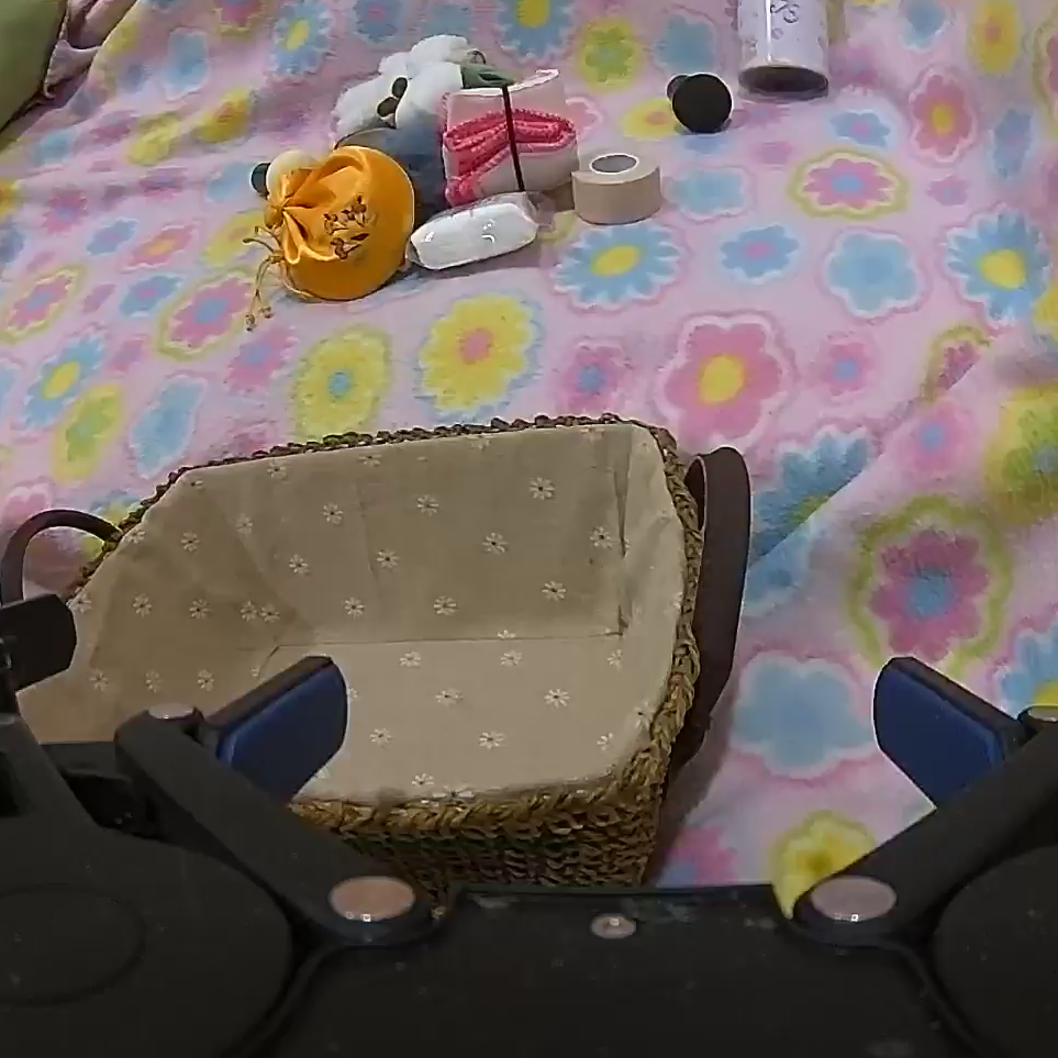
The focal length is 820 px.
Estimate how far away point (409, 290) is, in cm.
39.5
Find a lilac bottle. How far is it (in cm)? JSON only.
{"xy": [782, 14], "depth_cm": 47.4}
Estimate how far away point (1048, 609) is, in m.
0.288
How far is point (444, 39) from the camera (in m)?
0.510
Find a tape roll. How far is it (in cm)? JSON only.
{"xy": [617, 188], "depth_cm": 40.8}
